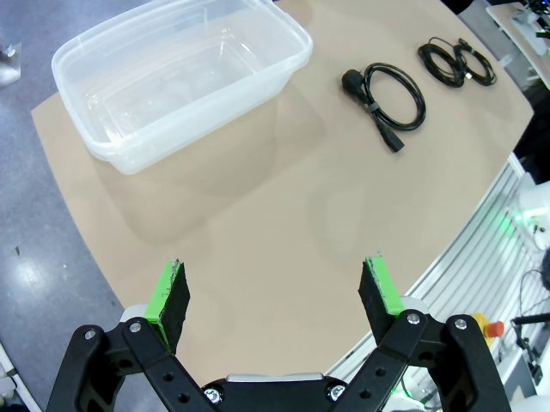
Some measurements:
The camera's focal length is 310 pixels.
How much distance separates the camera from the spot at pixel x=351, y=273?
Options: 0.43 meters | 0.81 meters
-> 0.43 meters
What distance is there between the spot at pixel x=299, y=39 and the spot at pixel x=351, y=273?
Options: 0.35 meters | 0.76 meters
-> 0.35 meters
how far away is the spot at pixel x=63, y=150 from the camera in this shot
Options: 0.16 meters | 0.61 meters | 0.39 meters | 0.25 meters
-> 0.39 meters
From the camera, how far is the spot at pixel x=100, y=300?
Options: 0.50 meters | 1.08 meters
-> 1.08 meters
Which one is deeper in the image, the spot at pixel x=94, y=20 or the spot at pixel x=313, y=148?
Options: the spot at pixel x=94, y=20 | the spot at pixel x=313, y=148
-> the spot at pixel x=94, y=20
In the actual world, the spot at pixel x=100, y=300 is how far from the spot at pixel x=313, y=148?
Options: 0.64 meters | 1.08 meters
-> 1.08 meters
